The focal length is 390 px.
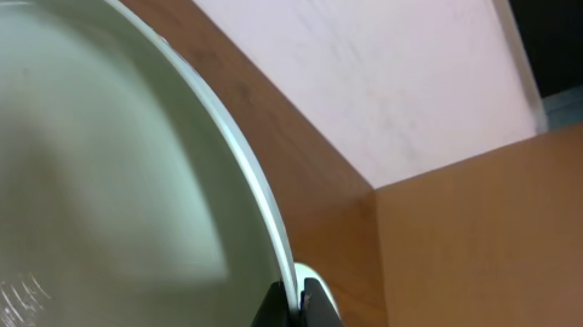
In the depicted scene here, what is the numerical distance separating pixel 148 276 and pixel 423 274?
2.714 ft

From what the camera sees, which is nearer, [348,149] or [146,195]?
[146,195]

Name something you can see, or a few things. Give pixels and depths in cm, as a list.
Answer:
- plate [84,195]: 13.7 cm

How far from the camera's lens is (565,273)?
2.356ft

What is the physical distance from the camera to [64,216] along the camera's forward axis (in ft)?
0.465

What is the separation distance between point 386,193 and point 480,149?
251 millimetres

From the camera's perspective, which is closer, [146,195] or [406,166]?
[146,195]

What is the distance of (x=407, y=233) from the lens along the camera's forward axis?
94.0 centimetres

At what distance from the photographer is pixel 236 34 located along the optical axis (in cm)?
70.3

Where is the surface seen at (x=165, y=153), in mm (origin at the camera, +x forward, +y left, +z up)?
(124, 40, 3)

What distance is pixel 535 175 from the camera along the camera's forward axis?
84.8 cm

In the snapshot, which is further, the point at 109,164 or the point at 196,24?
the point at 196,24

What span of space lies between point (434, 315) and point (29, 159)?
32.65 inches

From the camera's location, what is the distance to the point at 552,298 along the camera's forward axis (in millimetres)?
709

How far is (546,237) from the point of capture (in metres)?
0.767

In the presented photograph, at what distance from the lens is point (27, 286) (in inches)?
6.03

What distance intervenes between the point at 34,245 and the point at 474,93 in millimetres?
848

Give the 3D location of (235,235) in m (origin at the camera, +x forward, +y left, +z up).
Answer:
(0.121, 0.017, -0.022)
